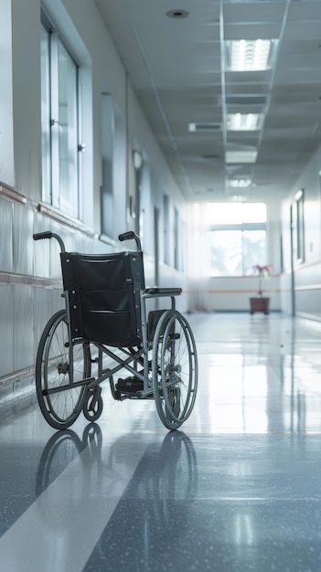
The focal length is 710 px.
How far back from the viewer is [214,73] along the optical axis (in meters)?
8.03

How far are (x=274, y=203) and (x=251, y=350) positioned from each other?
43.4 feet

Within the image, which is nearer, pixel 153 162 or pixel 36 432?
pixel 36 432

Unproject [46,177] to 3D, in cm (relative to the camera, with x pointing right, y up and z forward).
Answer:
(-86, 82, 537)

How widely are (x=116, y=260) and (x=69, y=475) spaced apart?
902 mm

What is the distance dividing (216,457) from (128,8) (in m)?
4.99

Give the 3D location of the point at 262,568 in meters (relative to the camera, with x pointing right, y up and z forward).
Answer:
(0.20, -0.54, 1.37)

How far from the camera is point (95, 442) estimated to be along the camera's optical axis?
8.48 feet

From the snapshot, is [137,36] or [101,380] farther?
[137,36]

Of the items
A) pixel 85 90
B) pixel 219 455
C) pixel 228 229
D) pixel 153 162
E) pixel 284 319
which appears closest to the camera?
pixel 219 455

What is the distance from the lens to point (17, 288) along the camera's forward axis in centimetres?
367

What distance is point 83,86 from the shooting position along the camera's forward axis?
6.25 metres

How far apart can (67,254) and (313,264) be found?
10.4 m

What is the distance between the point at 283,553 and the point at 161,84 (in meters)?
7.67

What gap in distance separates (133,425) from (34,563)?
1.55m

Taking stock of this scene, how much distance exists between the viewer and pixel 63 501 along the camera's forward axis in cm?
184

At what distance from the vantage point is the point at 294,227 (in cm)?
1638

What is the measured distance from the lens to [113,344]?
9.07 ft

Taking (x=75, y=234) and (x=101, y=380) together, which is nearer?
(x=101, y=380)

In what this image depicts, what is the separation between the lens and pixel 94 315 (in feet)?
9.16

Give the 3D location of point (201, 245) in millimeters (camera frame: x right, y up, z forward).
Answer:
(1099, 1087, 19031)

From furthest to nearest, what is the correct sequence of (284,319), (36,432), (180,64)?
1. (284,319)
2. (180,64)
3. (36,432)

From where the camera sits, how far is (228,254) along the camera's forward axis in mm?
20000
